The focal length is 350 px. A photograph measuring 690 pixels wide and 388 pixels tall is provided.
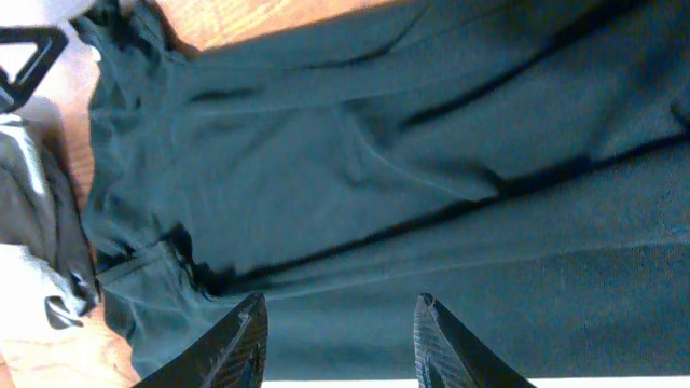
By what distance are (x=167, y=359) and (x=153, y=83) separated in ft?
1.061

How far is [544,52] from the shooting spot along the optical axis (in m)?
0.181

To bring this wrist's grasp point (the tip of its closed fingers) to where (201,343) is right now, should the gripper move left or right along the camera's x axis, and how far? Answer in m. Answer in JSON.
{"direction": "left", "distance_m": 0.026}

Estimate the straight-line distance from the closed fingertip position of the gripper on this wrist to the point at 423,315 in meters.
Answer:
0.022

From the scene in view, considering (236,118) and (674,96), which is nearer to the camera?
(674,96)

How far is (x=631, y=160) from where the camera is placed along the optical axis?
17.3cm

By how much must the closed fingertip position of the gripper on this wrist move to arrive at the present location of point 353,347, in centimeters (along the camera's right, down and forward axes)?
(0.9, 9.2, 19.1)

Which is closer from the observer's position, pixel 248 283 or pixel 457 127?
pixel 457 127

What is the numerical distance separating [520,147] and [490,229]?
5.2 centimetres

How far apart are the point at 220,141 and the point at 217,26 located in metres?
0.095

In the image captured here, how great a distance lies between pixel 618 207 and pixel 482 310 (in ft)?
0.324

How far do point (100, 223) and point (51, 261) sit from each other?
8.1cm

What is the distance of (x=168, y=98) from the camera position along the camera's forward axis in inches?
12.99

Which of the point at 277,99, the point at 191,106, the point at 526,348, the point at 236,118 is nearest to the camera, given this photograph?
the point at 526,348

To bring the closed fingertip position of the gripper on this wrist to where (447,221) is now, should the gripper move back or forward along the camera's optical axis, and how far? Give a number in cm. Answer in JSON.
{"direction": "forward", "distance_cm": 13.1}

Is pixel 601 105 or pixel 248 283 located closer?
pixel 601 105

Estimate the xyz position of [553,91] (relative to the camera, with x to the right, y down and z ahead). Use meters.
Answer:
(0.112, -0.053, 0.183)

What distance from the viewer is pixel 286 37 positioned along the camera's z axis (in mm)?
255

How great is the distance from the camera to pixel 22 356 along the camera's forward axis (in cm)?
71.9

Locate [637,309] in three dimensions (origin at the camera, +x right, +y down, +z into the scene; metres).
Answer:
(0.158, 0.063, 0.185)

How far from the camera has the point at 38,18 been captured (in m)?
0.413

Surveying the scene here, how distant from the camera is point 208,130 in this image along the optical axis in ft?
1.032

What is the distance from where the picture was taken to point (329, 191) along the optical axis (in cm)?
26.5

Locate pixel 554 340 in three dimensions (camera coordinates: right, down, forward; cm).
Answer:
(12.8, 8.9, 20.9)

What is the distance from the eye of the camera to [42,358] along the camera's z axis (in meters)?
0.664

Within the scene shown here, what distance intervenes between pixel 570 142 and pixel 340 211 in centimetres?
15.2

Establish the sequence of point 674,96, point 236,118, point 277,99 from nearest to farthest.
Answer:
point 674,96 → point 277,99 → point 236,118
